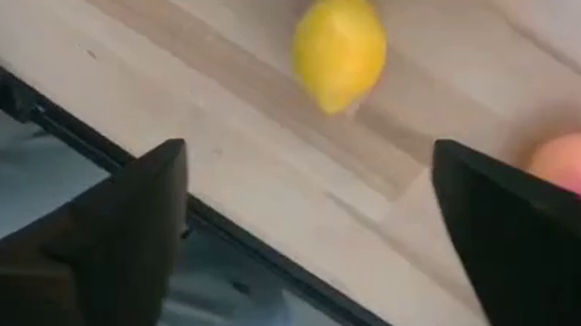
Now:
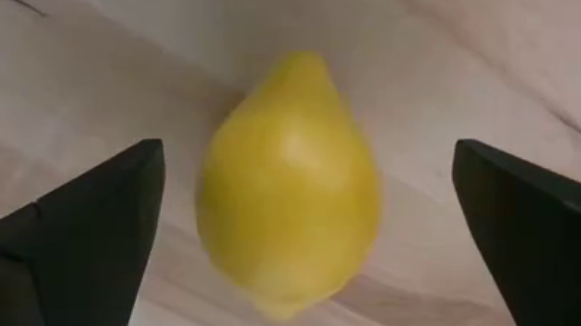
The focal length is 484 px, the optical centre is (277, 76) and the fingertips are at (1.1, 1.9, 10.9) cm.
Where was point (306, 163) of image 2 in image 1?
[346, 35]
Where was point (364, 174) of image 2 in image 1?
[376, 43]
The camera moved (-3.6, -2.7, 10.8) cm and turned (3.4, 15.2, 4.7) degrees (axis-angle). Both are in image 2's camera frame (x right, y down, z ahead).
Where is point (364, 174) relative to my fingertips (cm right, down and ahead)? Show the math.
In image 1: (376, 43)
Lens distortion: small
Corrected for the turn = (376, 43) rotated by (-3.4, -15.2, -4.7) degrees = (244, 70)
Disparity in x = 244 - 364 = -120 px
Pixels from centre = 244 - 277 = -33 px
Depth = (focal length * move right - pixels from centre * move ahead) / disparity = (484 * (-3.6) - (-33) * 10.8) / (-120) = (-1742.4 - (-356.4)) / (-120) = -1386 / (-120) = 11.6 cm
Right of the camera = (x - centre x) * depth / focal length = (364 - 277) * 11.6 / 484 = 2.1 cm
Down from the camera = (y - centre y) * depth / focal length = (174 - 76) * 11.6 / 484 = 2.3 cm
Offset = (right, down, depth) - fingertips = (2.1, 2.3, 11.6) - (1.1, 1.9, 10.9) = (1.0, 0.4, 0.7) cm
If I closed now, would that point be between the fingertips? yes
